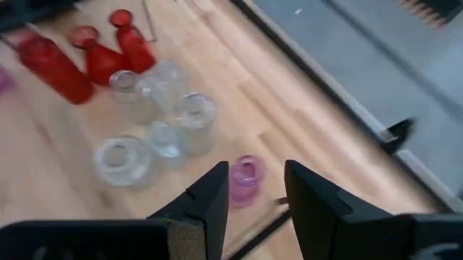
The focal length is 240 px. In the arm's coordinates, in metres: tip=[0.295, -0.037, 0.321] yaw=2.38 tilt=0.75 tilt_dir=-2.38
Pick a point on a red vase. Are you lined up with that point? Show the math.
Red vase: at (134, 45)
Spot straight below the gripper: (232, 211)
Offset right in the image ≈ -0.172 m
Offset up in the image ≈ 0.254 m
Image right, in the arm's axes = (cos(yaw), sin(yaw)) = (cos(2.38), sin(2.38)) = (-0.724, 0.690)
Image up, in the arm's axes = (-sin(yaw), cos(yaw)) = (-0.690, -0.724)
Move = offset right × image right + offset up × image up = -0.172 × (-0.724, 0.690) + 0.254 × (-0.690, -0.724) = (-0.051, -0.303) m
New position = tip + move = (0.295, -0.037) + (-0.051, -0.303) = (0.244, -0.340) m
Distance to move = √((-0.051)² + (-0.303)²) = 0.307 m
Lined up (within 0.02 m)? 0.307 ≥ 0.02, so no
